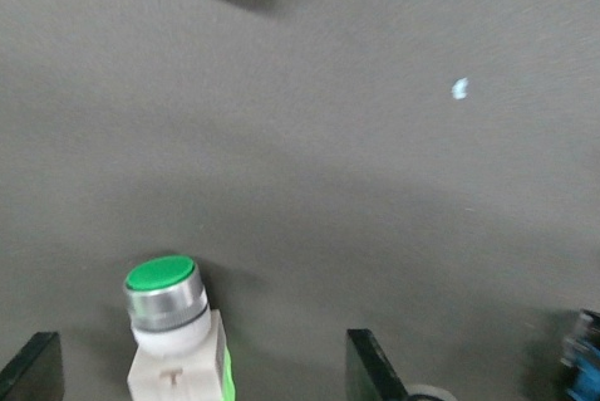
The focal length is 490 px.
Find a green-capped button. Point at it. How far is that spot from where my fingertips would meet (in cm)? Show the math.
Where the fingertips would meet: pixel (205, 363), depth ≈ 16.4 cm
Green-capped button: pixel (161, 273), depth ≈ 16.9 cm
Ahead = object depth - fingertip depth = 16.9 - 16.4 = 0.5 cm
Right of the fingertips ≈ -1.6 cm
Down from the fingertips ≈ -2.9 cm
Straight-line distance = √(ahead² + right² + down²) = √(0.5² + (-1.6)² + (-2.9)²) = 3.3 cm
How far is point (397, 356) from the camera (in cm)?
19.5
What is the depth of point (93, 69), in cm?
16.9
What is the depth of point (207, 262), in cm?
18.7
